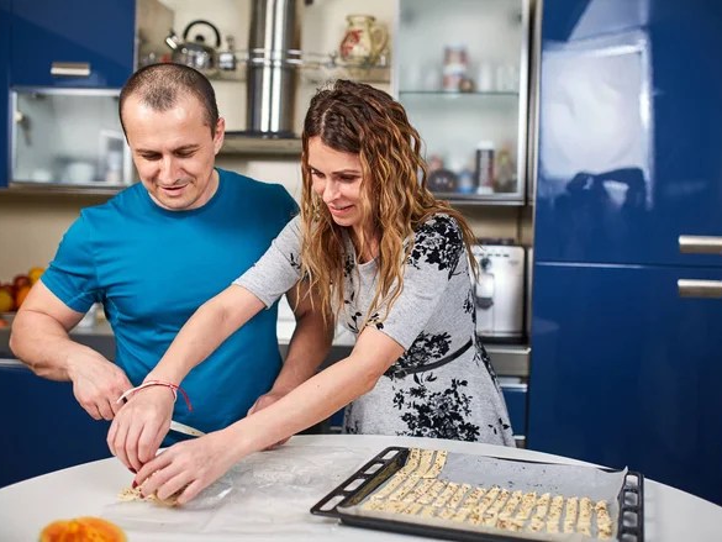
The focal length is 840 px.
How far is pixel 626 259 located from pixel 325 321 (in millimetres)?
1321

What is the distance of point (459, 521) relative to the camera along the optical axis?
3.35ft

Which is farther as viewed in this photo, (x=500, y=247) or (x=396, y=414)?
(x=500, y=247)

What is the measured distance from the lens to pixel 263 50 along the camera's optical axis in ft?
9.72

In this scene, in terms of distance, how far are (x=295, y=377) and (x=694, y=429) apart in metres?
1.53

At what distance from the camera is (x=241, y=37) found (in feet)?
10.5

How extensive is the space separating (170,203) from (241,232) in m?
0.17

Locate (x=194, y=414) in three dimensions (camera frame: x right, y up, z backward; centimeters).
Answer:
(-33, -29, -167)

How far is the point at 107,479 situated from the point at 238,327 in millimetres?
402

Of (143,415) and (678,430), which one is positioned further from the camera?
(678,430)

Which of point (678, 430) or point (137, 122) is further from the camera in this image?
point (678, 430)

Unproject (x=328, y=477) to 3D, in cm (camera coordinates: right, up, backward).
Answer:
(-5, -31, -127)

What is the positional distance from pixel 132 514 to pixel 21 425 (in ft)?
6.31

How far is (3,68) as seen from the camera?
120 inches

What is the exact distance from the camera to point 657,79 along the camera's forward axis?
8.66 ft

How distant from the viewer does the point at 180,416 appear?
65.9 inches

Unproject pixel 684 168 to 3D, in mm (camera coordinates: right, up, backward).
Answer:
(1015, 322, -2629)

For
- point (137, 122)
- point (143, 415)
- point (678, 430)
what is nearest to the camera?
point (143, 415)

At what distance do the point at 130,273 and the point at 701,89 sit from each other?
1.89m

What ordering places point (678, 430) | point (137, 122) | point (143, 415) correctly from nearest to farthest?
point (143, 415) → point (137, 122) → point (678, 430)

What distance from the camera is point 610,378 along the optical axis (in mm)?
2670

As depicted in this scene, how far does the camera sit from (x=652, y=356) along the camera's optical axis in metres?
2.65

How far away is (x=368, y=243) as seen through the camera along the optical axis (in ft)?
5.04
